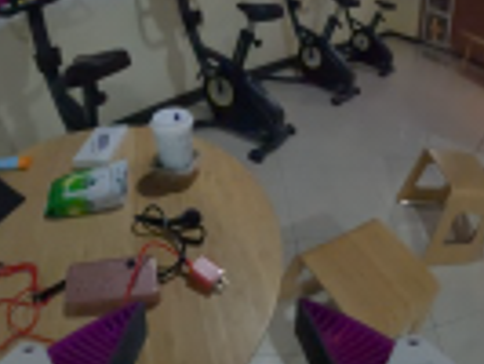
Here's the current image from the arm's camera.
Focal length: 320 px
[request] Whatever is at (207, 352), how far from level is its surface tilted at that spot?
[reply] 0°
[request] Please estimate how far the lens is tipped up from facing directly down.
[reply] 51°
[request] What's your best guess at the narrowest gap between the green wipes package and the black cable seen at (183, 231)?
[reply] 5.4 cm
